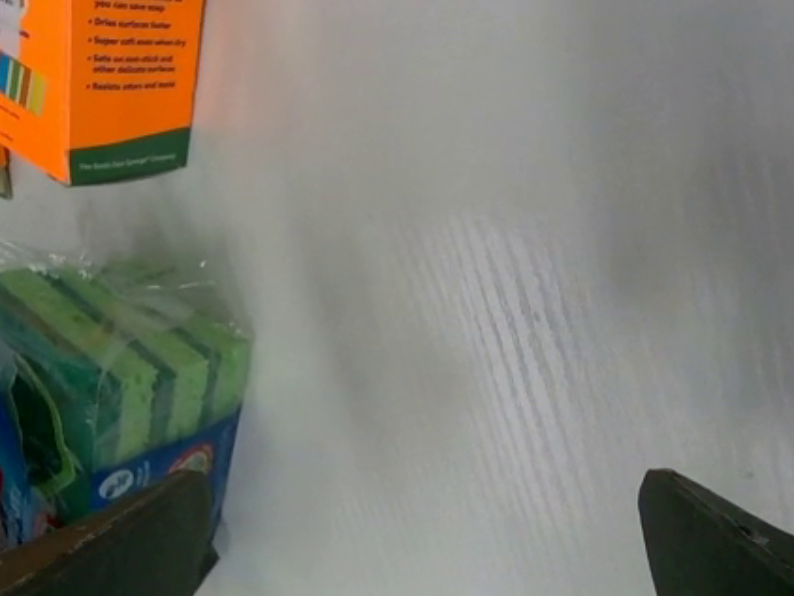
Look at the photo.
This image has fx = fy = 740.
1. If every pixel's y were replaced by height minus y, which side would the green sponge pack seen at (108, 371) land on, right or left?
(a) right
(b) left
(b)
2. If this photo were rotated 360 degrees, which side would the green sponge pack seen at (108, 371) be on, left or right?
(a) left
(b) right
(a)
